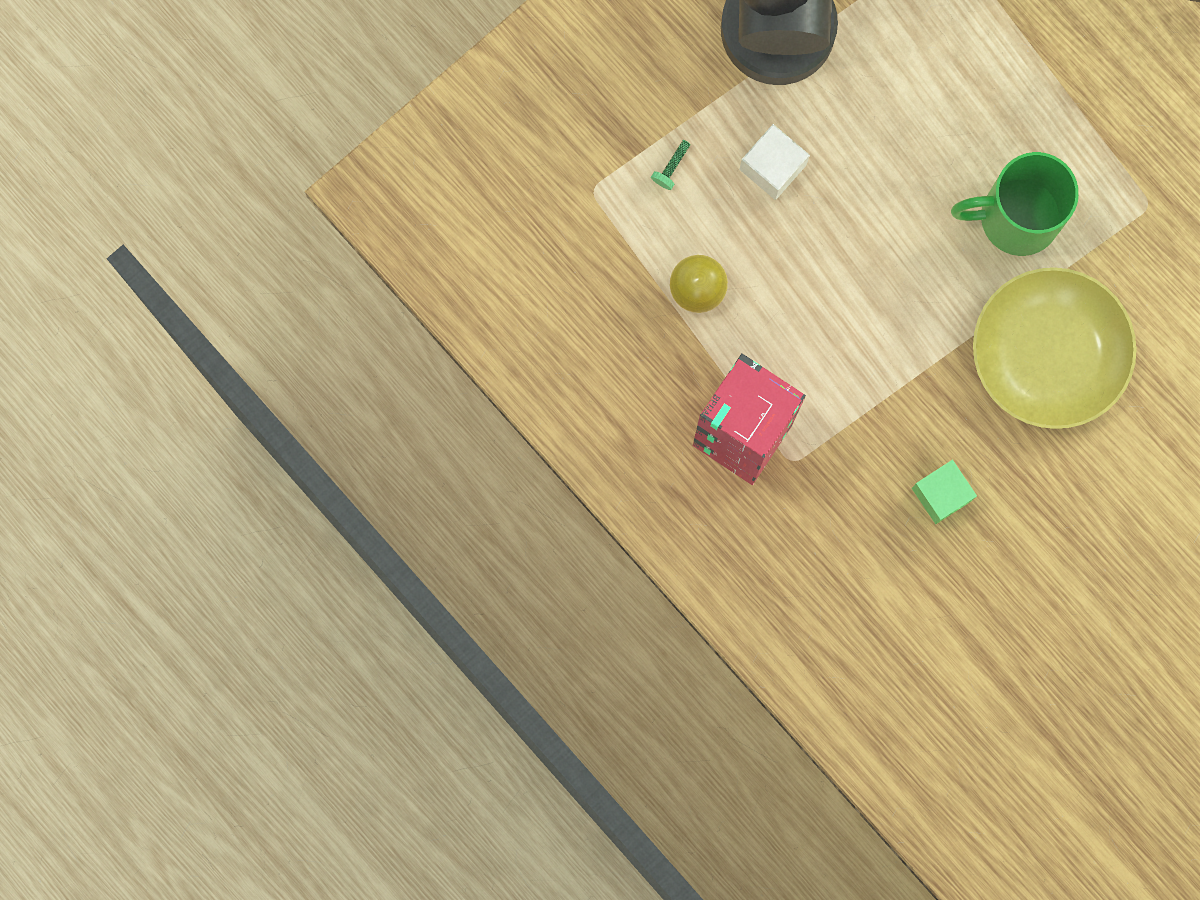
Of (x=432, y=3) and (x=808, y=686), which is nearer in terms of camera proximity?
(x=808, y=686)

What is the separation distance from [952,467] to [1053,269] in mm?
222

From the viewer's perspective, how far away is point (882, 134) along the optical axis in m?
2.932

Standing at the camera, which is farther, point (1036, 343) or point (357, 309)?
point (357, 309)

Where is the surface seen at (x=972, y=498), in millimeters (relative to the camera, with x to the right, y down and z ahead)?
(358, 47, 2841)

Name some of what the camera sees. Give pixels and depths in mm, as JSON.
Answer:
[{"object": "cube", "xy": [774, 162], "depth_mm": 2880}, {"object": "bolt", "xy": [670, 167], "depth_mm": 2911}]

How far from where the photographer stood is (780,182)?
2.877 metres

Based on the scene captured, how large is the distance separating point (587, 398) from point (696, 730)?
0.781 m

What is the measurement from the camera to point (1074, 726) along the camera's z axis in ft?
9.364

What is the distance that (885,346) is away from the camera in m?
2.904

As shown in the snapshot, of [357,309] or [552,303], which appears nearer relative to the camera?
[552,303]

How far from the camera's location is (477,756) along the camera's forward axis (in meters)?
3.557

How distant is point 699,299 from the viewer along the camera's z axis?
112.58 inches

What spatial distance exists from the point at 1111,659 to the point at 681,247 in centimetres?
58.1

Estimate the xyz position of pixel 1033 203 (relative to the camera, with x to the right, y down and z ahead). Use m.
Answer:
(0.428, -0.243, 2.919)

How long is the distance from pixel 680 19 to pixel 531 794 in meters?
1.050

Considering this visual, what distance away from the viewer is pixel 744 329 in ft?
9.533

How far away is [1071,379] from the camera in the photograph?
289.5 centimetres
